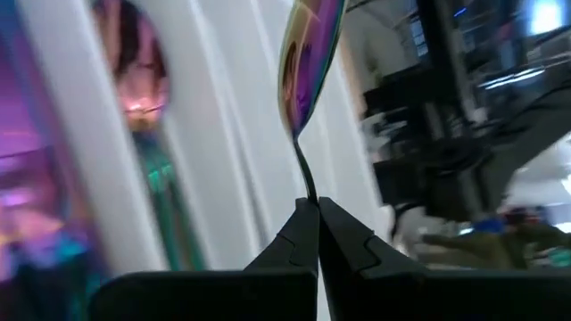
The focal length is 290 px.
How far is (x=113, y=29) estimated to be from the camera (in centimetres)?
13.8

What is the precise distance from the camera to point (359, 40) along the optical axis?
3103 mm

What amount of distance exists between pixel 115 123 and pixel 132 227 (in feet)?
0.15

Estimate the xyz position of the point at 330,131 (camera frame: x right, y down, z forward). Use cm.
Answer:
(4.2, -3.1, 28.7)

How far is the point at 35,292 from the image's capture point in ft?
0.34

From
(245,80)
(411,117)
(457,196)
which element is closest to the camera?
(245,80)

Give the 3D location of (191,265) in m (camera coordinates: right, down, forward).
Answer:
(-0.057, 0.060, 0.170)

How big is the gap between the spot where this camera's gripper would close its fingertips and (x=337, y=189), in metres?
0.19

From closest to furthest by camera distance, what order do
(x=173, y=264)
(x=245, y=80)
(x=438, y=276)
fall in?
(x=438, y=276), (x=173, y=264), (x=245, y=80)

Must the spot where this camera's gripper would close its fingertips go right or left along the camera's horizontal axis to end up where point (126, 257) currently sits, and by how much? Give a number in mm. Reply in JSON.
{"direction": "left", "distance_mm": 83}

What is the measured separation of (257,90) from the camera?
0.690 ft

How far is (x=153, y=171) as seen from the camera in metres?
0.16

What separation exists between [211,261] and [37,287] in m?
0.09

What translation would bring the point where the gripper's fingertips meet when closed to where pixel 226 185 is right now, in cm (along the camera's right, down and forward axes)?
(-4.7, -0.6, 6.4)

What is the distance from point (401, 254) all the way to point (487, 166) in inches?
10.75

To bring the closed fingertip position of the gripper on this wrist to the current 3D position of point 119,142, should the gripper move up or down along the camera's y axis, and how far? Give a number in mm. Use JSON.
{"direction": "up", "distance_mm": 28}

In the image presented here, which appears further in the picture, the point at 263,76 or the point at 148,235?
the point at 263,76

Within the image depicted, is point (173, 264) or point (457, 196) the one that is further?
point (457, 196)

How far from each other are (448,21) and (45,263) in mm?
885

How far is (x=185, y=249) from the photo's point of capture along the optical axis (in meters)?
0.17

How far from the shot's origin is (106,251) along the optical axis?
127 mm

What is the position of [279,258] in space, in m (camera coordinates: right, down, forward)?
(-0.002, 0.020, 0.062)

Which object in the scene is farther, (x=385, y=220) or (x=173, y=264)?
(x=385, y=220)

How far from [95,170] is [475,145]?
1.048 feet

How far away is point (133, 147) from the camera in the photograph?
15.1 centimetres

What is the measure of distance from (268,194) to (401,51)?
3917 millimetres

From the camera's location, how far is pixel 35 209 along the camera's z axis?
108 mm
